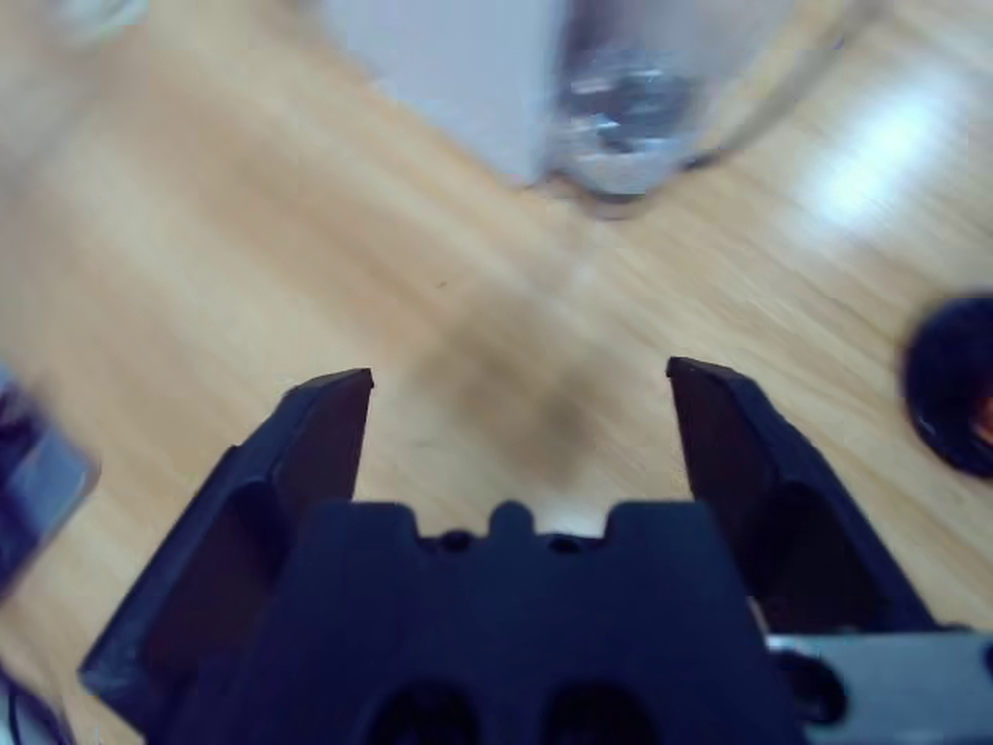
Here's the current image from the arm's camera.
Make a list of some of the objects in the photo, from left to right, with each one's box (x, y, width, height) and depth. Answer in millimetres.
clear plastic cup: [551, 0, 242, 199]; 181 mm
black round container: [903, 293, 90, 185]; 245 mm

